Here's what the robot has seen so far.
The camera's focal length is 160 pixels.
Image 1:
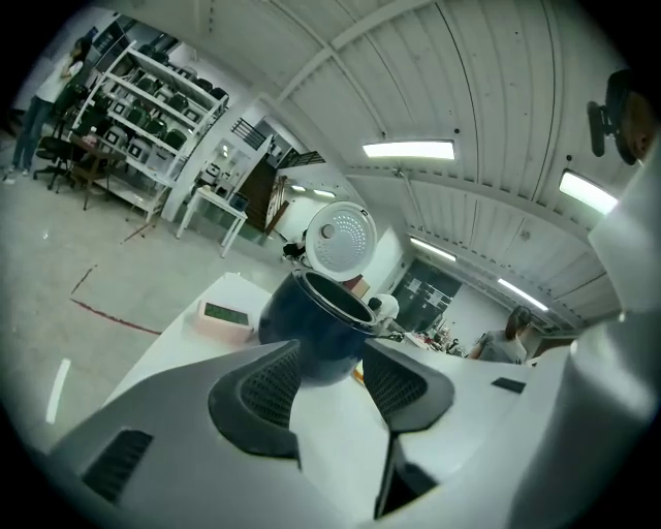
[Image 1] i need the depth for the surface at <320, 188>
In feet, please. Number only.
15.6
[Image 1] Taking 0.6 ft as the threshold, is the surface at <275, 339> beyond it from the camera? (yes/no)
yes
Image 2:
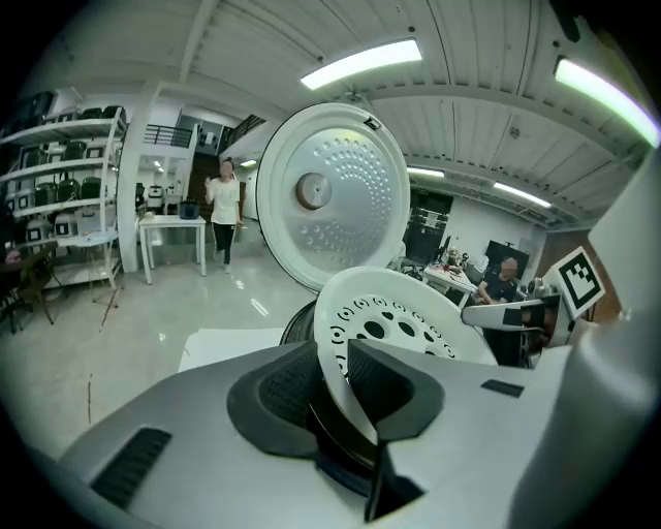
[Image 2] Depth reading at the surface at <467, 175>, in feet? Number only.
7.7
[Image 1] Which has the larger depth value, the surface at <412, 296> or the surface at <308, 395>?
surface at <412, 296>
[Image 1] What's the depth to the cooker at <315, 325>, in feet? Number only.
0.9
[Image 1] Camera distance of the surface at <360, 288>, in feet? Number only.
11.9
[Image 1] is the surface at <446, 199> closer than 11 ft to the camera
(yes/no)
yes
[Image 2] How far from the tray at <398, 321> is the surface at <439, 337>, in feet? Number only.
0.2
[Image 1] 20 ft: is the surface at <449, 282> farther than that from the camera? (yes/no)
no
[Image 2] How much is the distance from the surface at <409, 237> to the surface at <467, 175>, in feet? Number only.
7.8
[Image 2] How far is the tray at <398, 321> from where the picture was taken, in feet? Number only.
0.6
